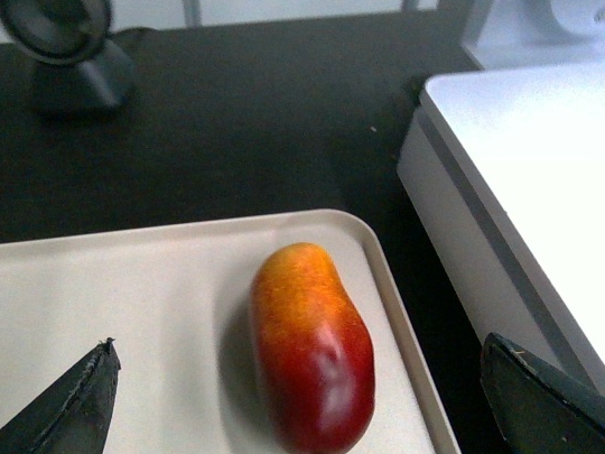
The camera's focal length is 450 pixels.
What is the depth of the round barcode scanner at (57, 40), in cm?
36.6
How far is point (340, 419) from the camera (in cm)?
20.0
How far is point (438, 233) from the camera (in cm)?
26.6
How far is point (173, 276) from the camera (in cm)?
30.1
